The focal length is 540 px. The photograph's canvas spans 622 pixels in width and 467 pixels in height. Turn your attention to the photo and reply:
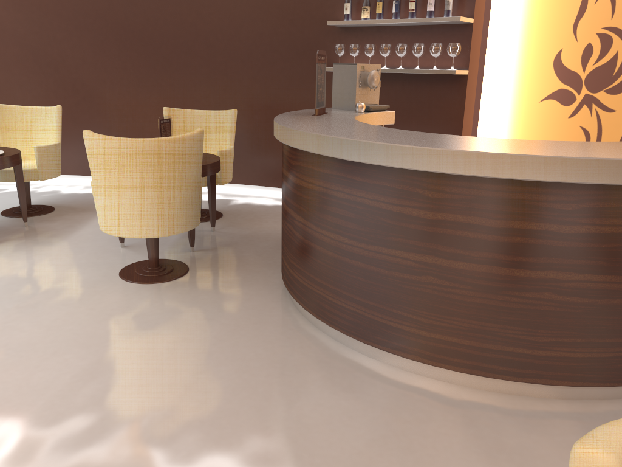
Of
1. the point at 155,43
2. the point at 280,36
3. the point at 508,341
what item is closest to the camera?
the point at 508,341

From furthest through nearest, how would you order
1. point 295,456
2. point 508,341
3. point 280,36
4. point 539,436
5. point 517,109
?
1. point 280,36
2. point 517,109
3. point 508,341
4. point 539,436
5. point 295,456

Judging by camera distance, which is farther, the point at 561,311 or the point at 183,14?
the point at 183,14

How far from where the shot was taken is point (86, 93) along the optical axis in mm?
6237

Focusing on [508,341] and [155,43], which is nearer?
[508,341]

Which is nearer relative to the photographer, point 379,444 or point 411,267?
point 379,444

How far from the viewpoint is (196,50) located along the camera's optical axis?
5912 mm

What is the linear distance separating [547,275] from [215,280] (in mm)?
2199

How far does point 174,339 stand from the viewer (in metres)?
2.88

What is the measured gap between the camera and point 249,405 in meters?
2.33

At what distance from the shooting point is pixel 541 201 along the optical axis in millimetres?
2152

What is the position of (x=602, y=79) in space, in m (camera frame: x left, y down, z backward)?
(-2.51, -1.32, -4.63)

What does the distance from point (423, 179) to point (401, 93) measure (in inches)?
122

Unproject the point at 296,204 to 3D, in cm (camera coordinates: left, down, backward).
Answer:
(8, -16, -301)

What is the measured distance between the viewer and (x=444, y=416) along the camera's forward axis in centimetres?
228

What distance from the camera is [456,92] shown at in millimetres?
4852

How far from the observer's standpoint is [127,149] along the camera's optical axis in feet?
10.5

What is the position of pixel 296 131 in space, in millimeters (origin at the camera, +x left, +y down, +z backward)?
(77, -528, -2779)

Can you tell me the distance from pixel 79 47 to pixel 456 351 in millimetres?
5576

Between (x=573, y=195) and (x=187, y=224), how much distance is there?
2.34 m

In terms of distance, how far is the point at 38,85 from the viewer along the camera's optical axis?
6253 millimetres

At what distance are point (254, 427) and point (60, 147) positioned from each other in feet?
13.3

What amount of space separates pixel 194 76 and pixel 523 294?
477cm
